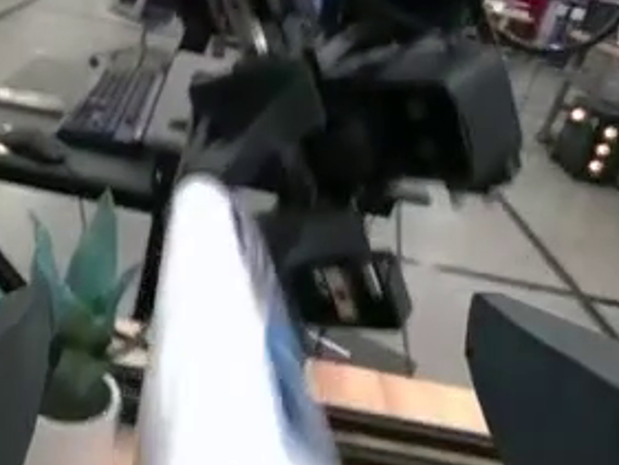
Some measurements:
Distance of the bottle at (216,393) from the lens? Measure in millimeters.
113
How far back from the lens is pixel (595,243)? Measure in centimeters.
415.5
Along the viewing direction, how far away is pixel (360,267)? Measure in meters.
0.336
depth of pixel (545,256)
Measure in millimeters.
3838
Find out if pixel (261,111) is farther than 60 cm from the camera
No
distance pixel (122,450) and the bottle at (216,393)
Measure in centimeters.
63.5
